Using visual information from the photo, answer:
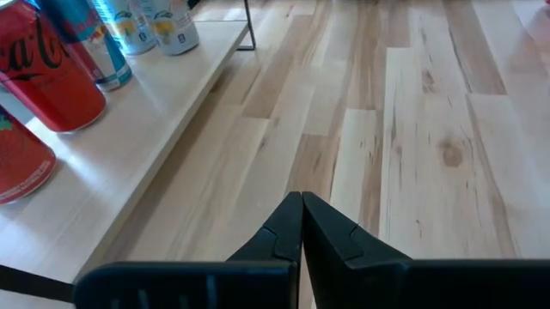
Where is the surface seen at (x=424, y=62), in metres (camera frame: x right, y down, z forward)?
(0.204, -0.131, 0.380)

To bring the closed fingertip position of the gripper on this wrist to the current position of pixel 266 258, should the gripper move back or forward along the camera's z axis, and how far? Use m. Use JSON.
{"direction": "back", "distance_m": 0.051}

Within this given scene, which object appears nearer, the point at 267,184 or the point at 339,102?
the point at 267,184

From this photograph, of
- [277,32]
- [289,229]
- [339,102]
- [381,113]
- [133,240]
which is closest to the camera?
[289,229]

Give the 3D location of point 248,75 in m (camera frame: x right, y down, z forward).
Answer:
(-0.042, -0.123, 0.415)

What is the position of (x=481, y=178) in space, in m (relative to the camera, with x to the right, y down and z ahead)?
(0.188, 0.019, 0.253)

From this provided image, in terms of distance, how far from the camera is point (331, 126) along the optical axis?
12.66 inches

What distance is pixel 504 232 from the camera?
21.9 cm

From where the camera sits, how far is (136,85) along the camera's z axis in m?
0.348

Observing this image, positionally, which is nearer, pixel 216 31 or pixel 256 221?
pixel 256 221

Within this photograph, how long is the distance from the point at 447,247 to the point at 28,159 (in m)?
0.355

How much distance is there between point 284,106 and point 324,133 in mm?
71

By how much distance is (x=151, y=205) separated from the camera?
0.281 metres

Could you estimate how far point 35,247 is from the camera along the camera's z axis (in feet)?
0.696

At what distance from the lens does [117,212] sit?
0.226 m

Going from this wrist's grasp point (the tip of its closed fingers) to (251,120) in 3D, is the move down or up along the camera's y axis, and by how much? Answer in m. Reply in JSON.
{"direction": "up", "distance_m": 0.065}

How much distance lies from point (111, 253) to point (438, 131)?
346mm

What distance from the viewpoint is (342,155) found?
29.2 cm

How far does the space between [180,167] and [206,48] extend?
18.4 centimetres

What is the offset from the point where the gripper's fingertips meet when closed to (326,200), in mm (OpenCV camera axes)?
(36, 21, 150)

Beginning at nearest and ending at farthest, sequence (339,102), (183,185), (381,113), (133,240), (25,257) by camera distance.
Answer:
(25,257)
(133,240)
(183,185)
(381,113)
(339,102)

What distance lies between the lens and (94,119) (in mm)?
303

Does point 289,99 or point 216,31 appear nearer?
point 289,99

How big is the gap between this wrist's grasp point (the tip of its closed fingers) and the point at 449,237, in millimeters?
178

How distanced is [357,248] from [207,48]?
0.388 metres

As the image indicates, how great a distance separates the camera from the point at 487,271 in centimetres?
3.5

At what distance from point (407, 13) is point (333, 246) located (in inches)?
21.21
